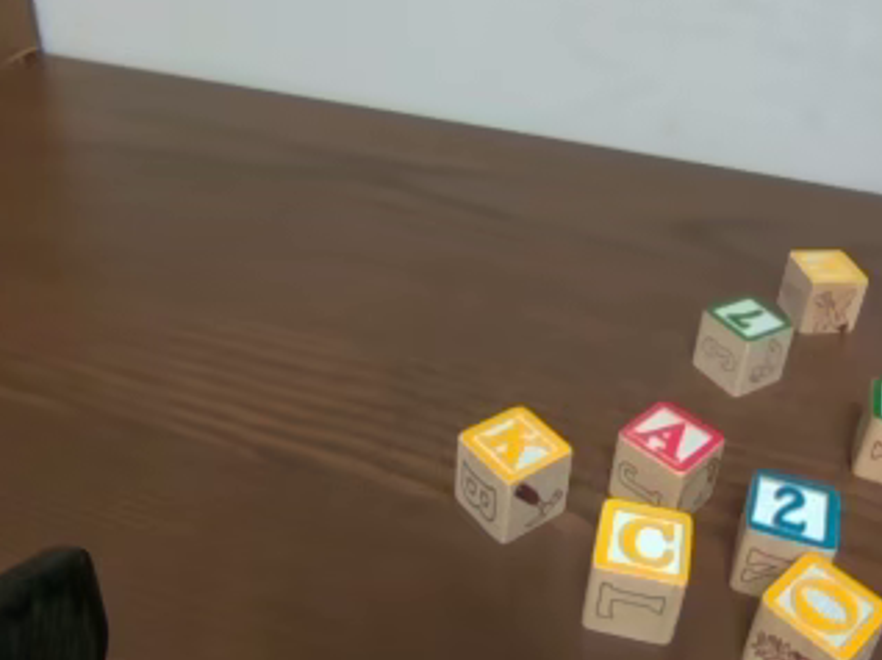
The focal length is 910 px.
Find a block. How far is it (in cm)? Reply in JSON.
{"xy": [822, 614], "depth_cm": 26.5}
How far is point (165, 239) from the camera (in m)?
0.474
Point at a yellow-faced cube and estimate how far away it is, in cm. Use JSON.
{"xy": [822, 292], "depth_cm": 43.3}
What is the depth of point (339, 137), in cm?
60.7
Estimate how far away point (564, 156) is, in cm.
60.8
